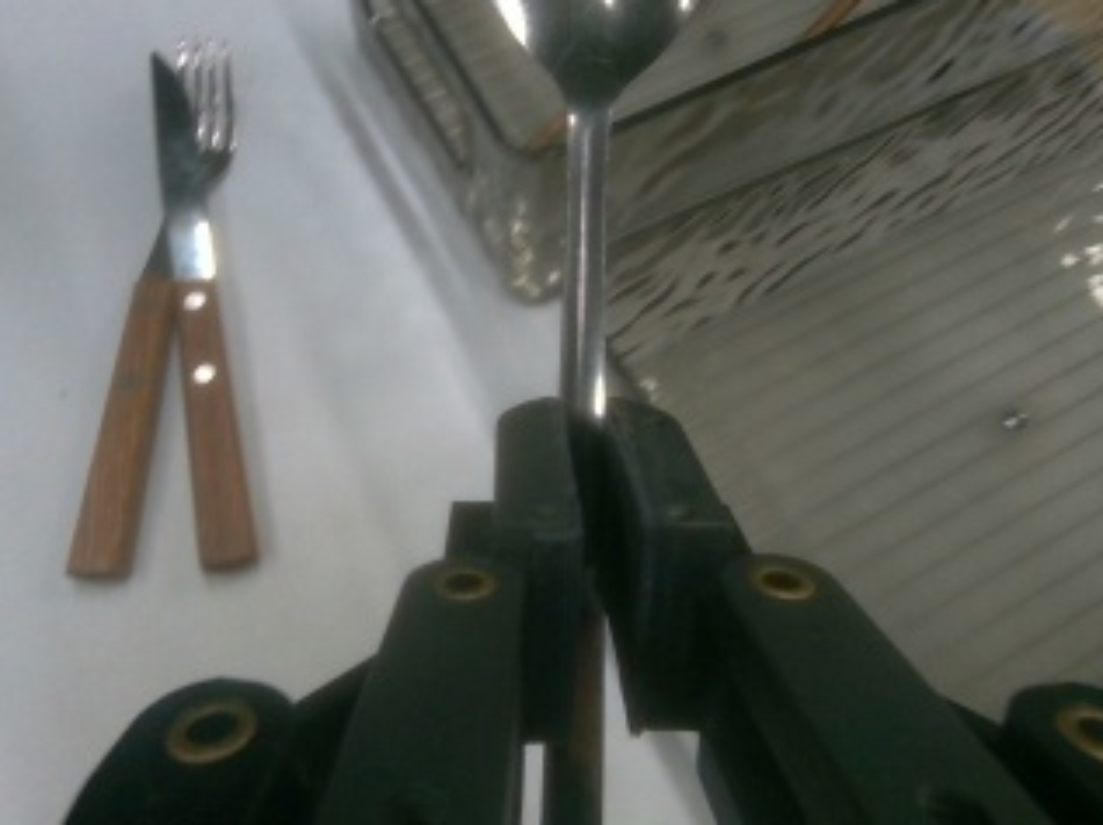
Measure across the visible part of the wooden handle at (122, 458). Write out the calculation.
Real span ≈ 9.6 cm
Edge pixels: (96, 576), (162, 281)
Apparent span = √((162 - 96)² + (576 - 281)²) = 302 px
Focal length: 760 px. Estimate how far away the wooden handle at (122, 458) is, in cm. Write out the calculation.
Distance from the camera = focal length · real span / apparent span = 760 · 9.6 / 302 = 24.2 cm
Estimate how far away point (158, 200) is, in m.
0.278
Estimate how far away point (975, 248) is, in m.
0.268
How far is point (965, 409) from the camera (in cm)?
24.5
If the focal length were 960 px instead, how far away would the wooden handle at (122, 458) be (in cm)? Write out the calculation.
Distance from the camera = focal length · real span / apparent span = 960 · 9.6 / 302 = 30.5 cm
